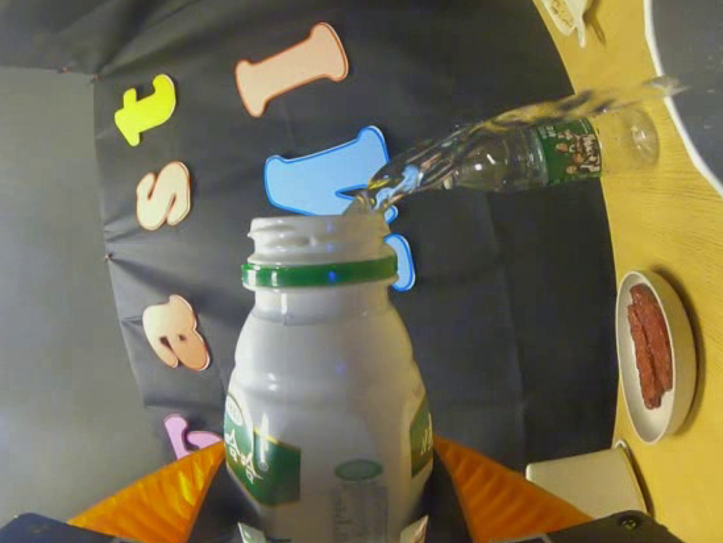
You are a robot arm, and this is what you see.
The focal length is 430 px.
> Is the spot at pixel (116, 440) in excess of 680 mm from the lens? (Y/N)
Y
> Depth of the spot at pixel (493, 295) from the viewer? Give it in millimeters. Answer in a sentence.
The camera is separated from the spot at pixel (493, 295) by 776 mm.
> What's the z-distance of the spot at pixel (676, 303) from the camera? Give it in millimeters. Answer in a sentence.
The spot at pixel (676, 303) appears at a camera distance of 296 mm.
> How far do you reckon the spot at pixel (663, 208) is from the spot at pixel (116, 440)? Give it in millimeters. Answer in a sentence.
The distance separating the spot at pixel (663, 208) and the spot at pixel (116, 440) is roughly 1676 mm.
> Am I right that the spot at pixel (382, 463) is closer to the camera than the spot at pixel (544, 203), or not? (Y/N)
Y
